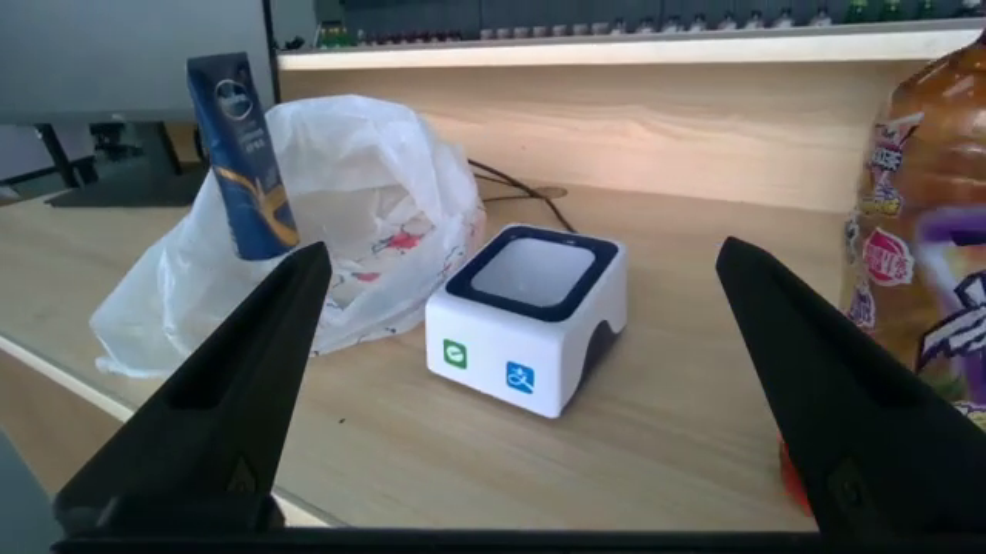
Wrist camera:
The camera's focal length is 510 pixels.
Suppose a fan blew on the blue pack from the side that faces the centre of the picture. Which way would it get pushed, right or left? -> left
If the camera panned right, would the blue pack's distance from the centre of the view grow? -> yes
